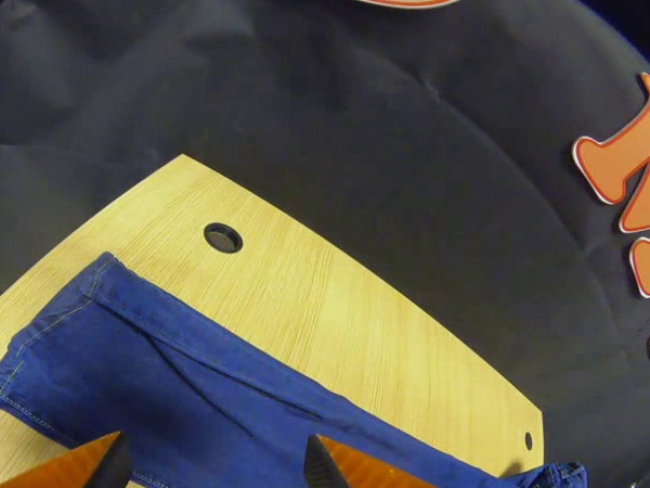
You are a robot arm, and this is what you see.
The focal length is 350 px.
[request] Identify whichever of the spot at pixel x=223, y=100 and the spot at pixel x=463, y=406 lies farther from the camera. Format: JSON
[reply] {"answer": "spot at pixel x=463, y=406"}
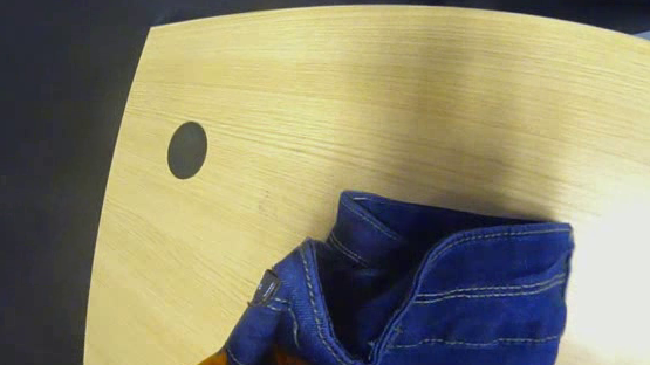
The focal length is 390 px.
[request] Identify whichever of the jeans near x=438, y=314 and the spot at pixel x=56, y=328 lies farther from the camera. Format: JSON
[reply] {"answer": "spot at pixel x=56, y=328"}
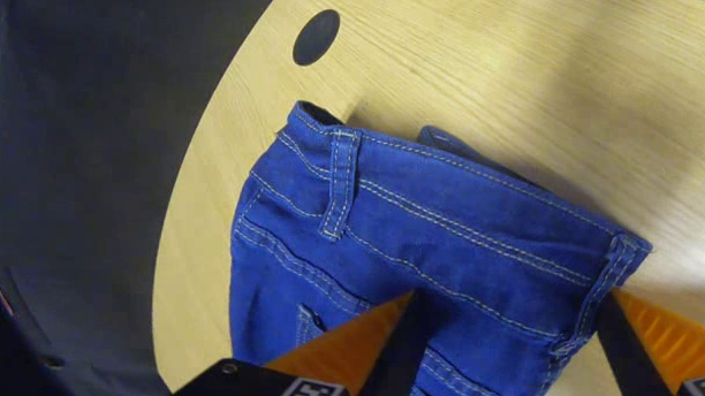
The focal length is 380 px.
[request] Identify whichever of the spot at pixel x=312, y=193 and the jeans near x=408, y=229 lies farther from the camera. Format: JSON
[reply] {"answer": "spot at pixel x=312, y=193"}
